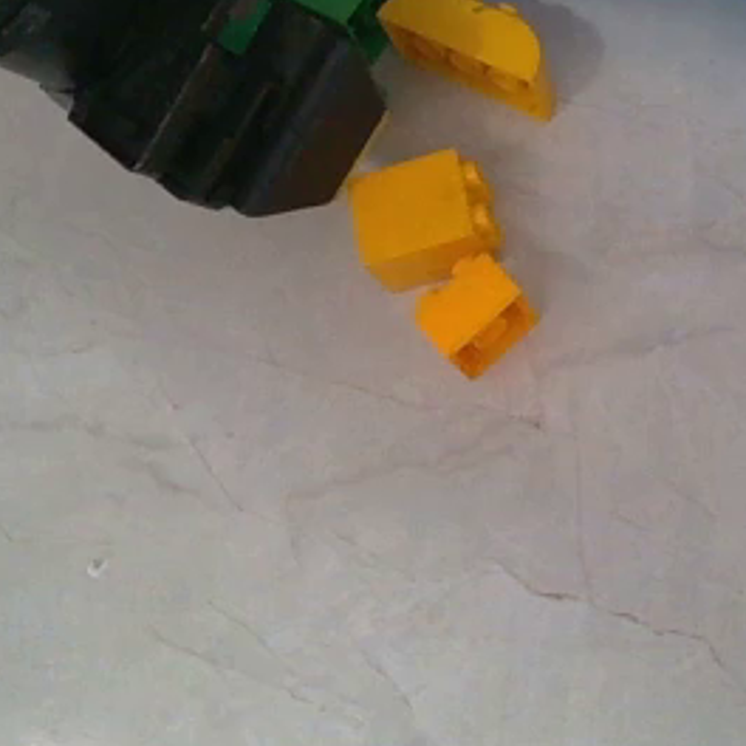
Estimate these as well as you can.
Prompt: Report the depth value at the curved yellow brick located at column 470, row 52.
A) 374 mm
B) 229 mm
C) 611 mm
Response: A

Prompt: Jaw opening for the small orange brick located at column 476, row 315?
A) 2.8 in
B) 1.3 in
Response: B

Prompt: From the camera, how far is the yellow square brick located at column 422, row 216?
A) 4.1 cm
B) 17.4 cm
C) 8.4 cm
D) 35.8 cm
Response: D

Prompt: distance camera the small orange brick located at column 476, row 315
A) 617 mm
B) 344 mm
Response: B

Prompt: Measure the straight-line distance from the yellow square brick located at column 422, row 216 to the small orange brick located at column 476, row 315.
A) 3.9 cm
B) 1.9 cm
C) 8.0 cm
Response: A

